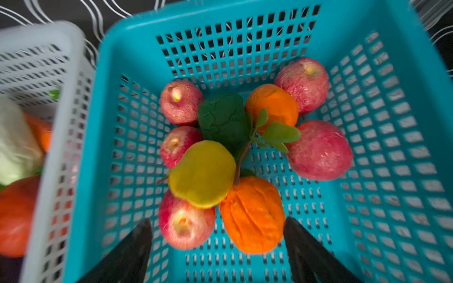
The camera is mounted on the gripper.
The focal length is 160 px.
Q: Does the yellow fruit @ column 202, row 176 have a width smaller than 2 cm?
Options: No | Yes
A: No
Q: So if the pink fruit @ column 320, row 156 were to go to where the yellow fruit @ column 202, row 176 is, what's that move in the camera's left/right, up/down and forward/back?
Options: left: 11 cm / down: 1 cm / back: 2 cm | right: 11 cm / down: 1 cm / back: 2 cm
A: left: 11 cm / down: 1 cm / back: 2 cm
